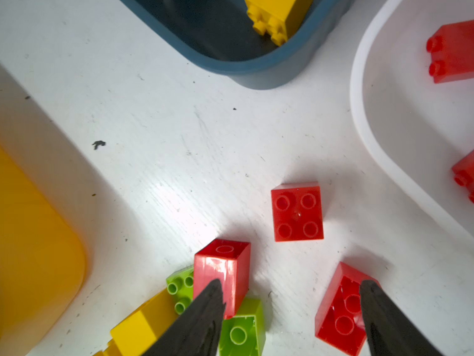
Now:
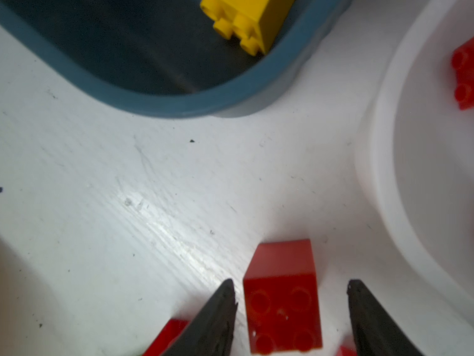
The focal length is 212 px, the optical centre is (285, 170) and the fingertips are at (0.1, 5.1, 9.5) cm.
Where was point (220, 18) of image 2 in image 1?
[259, 20]
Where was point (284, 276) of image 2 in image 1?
[299, 187]
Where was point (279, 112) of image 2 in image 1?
[297, 87]
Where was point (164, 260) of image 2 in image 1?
[212, 195]
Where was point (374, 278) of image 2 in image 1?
[367, 211]
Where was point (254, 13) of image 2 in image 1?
[282, 15]
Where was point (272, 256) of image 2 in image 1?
[289, 185]
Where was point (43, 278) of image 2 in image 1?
[129, 206]
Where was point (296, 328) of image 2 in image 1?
[305, 220]
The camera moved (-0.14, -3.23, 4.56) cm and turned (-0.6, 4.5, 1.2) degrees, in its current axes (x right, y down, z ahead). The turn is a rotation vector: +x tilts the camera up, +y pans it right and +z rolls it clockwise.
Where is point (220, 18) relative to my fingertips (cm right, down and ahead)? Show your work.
In image 1: (259, 20)
Lens distortion: small
With the camera's turn undone = (259, 20) rotated by (0.6, -4.5, -1.2) degrees = (238, 15)
Parallax in x = 238 − 220 = 18 px
Pixels from centre = 238 − 285 = -47 px
Depth = (focal length × move right − pixels from centre × move ahead) / parallax = (212 × (-0.14) − (-47) × 4.56) / 18 = (-29.68 − (-214.32)) / 18 = 184.64 / 18 = 10.3 cm
Right of the camera ≈ -3.1 cm
Down from the camera ≈ -7.0 cm
From the fingertips = (right, down, depth) − fingertips = (-3.1, -7.0, 10.3) − (0.1, 5.1, 9.5) = (-3.2, -12.1, 0.8) cm
Is that point where the fingertips would close? no
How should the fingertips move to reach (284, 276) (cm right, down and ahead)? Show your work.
In image 1: (299, 187)
Lens distortion: small
With the camera's turn undone = (299, 187) rotated by (0.6, -4.5, -1.2) degrees = (283, 185)
Parallax in y = 185 − 276 = -91 px
Pixels from centre = 185 − 170 = 15 px
Depth = (focal length × move down − pixels from centre × move ahead) / parallax = (212 × (-3.23) − 15 × 4.56) / (-91) = (-684.76 − 68.4) / (-91) = -753.16 / (-91) = 8.3 cm
Right of the camera ≈ 0.0 cm
Down from the camera ≈ 3.9 cm
From the fingertips = (right, down, depth) − fingertips = (0.0, 3.9, 8.3) − (0.1, 5.1, 9.5) = (-0.1, -1.2, -1.2) cm
Is that point where the fingertips would close? maybe
